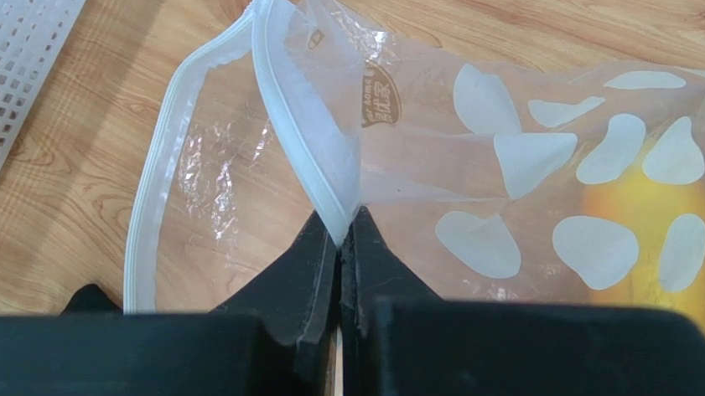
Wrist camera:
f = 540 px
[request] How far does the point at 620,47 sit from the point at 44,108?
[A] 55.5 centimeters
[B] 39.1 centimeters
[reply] B
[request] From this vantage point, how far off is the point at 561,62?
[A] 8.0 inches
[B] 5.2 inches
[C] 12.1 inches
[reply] C
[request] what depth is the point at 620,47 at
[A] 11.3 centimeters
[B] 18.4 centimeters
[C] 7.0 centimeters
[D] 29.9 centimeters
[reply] D
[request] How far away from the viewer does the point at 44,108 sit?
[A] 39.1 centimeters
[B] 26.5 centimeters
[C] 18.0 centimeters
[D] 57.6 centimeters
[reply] A
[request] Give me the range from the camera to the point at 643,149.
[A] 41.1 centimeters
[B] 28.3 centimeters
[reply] B
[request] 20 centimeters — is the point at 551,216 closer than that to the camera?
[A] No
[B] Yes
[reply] A
